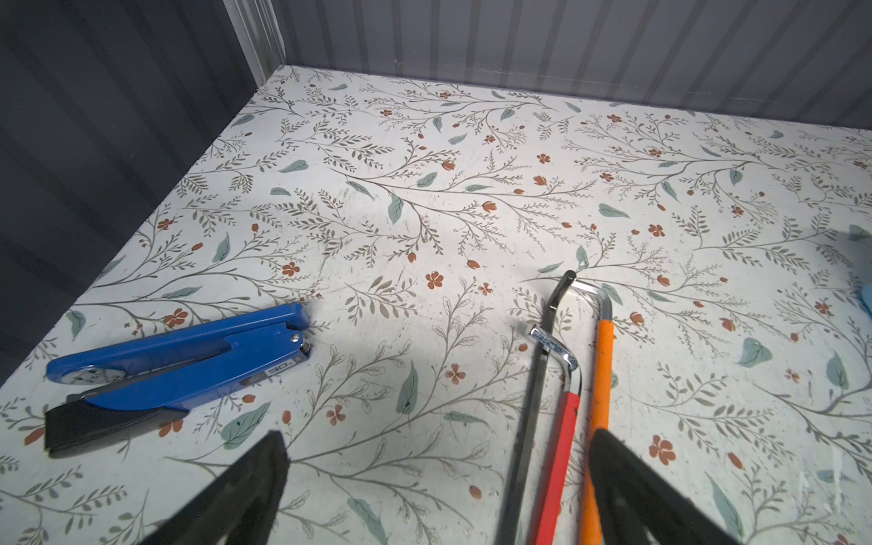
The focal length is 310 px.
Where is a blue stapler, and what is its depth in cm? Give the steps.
Pixel: (165, 373)
Edge pixels: (163, 334), (185, 414)
Apparent span = sqrt((185 - 163)^2 + (414 - 334)^2) = 83 px
Physical span ≈ 5.2 cm
Depth = focal length * physical span / apparent span = 310 * 5.2 / 83 = 19.4 cm
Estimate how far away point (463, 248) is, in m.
0.294
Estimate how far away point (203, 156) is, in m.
0.351
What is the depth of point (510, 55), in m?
0.466
